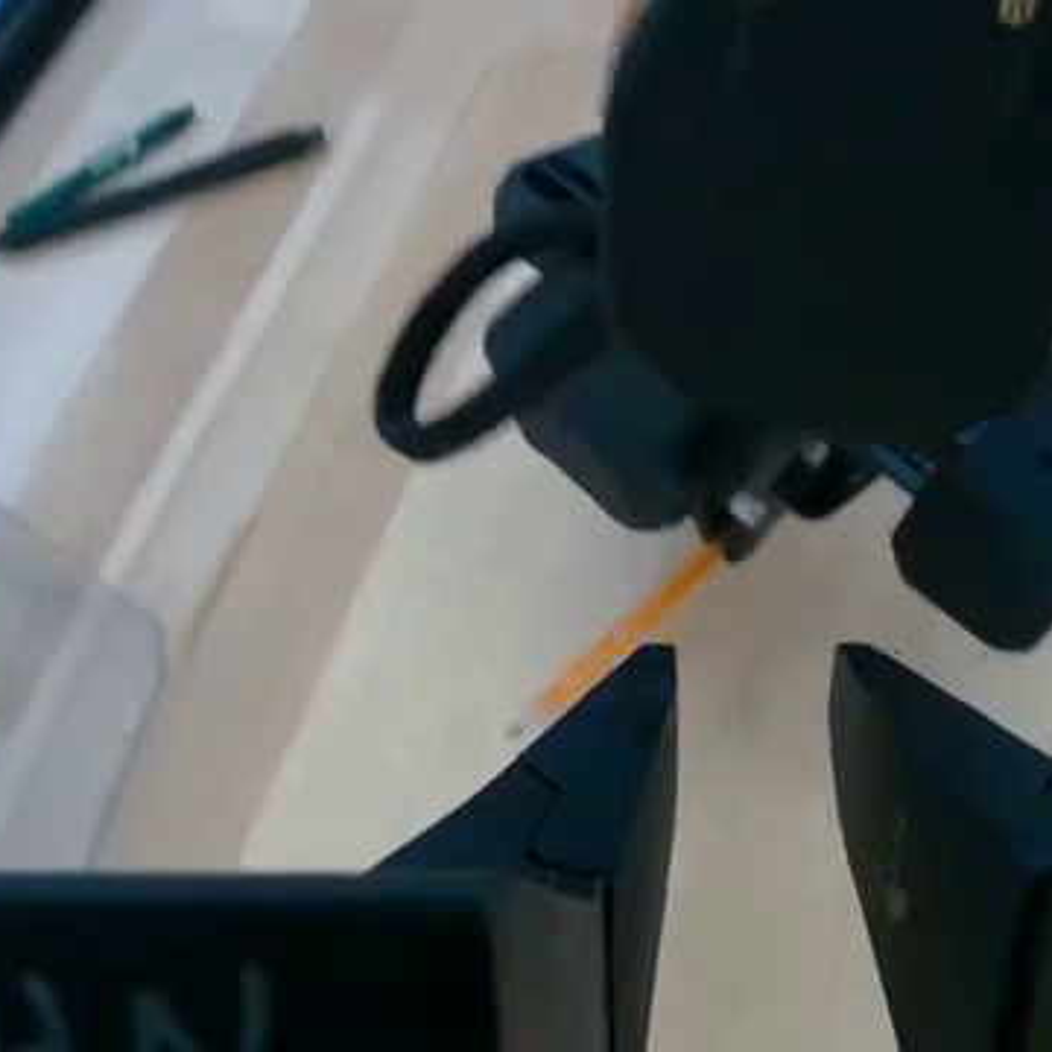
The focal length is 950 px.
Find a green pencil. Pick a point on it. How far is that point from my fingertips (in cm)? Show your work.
Where the fingertips would meet: at (756, 701), depth ≈ 11.0 cm
Green pencil: at (150, 135), depth ≈ 40.3 cm
Forward = object depth − fingertip depth = 40.3 − 11.0 = 29.3 cm
Right of the fingertips ≈ -23.3 cm
Down from the fingertips ≈ -19.1 cm
Distance = √(forward² + right² + down²) = √(29.3² + (-23.3)² + (-19.1)²) = 42.0 cm
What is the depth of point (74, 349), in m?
0.371
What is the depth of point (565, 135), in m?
0.399
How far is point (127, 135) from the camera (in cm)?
41.1
